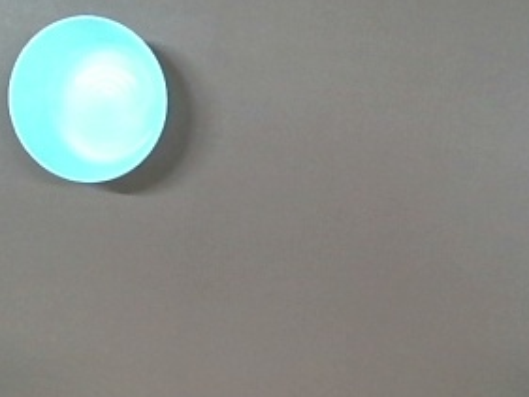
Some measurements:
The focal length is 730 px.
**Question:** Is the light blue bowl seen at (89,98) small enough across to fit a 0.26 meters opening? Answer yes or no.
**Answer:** yes

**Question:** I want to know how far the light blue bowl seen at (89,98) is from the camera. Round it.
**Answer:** 57 centimeters

